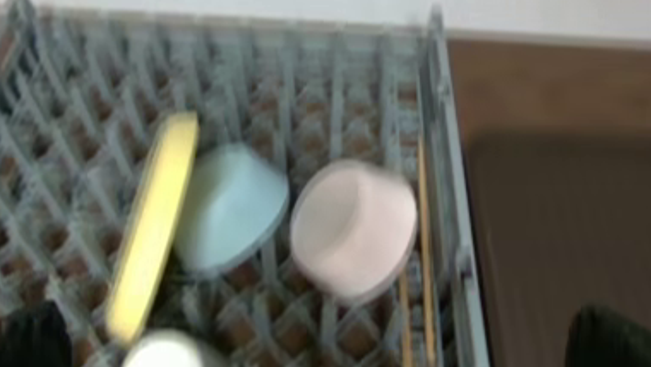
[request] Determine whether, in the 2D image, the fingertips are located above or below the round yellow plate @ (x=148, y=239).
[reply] Below
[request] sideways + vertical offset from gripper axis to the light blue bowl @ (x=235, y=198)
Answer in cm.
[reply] Left: 6.1 centimeters, down: 16.9 centimeters
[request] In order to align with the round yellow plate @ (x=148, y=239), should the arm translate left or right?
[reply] Left
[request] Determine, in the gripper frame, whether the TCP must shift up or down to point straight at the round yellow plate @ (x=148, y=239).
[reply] Down
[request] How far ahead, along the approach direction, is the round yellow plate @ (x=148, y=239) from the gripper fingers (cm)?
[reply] 22.5 centimeters
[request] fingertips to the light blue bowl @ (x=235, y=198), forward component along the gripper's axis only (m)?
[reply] 0.311 meters
